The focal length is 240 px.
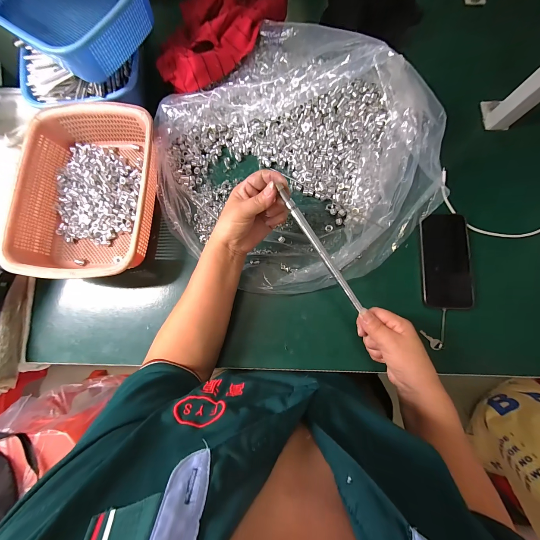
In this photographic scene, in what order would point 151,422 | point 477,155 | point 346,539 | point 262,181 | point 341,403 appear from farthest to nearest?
point 477,155
point 262,181
point 341,403
point 151,422
point 346,539

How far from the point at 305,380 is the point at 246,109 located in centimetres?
46.2

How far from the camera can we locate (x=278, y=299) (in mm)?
416

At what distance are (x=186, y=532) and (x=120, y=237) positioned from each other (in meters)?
0.43

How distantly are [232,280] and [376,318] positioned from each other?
0.21 meters

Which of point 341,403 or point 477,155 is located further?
point 477,155

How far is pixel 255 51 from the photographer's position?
447 mm

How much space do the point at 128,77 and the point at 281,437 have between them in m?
0.59

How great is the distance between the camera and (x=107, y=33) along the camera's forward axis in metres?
0.36

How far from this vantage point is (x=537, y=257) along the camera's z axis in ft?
1.29

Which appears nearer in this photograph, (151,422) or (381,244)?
(151,422)

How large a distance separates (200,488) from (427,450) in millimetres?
209

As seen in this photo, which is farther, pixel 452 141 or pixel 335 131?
pixel 452 141

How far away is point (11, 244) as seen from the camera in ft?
1.24

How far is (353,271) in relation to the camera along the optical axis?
41.4 cm

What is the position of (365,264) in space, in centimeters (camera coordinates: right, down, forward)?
(16.1, -0.9, 41.1)

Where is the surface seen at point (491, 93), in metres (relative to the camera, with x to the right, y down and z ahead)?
(0.409, -0.325, 0.451)

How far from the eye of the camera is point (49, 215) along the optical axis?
435 millimetres

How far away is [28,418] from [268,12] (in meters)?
1.11

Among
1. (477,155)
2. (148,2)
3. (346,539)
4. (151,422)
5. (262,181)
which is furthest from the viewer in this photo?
(477,155)

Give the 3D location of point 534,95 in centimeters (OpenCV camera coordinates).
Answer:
(40.2, -26.4, 37.1)

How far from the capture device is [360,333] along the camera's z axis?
1.150ft

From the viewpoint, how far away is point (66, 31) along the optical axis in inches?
16.09
